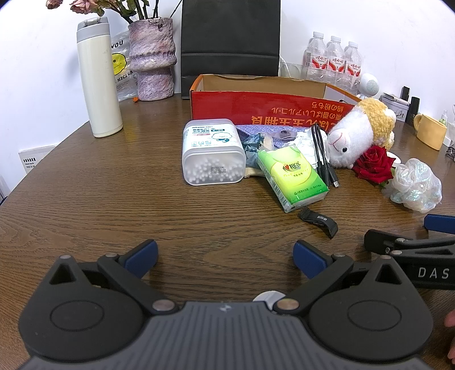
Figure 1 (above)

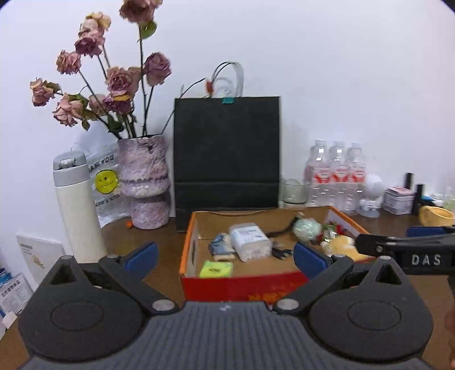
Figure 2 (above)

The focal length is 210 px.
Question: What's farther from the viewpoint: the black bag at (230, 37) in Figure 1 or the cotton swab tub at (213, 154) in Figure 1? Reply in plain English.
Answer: Between the black bag at (230, 37) in Figure 1 and the cotton swab tub at (213, 154) in Figure 1, the object deeper in the scene is the black bag.

